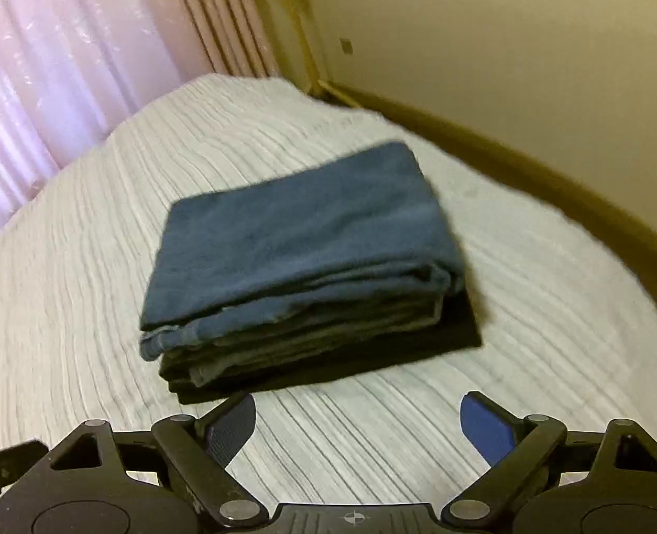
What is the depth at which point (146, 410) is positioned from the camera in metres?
0.417

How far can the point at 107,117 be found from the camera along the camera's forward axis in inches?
55.30

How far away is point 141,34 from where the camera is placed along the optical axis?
129.1cm

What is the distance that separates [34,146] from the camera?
4.143 feet

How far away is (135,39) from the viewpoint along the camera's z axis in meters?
1.287

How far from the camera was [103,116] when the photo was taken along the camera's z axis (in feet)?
4.564
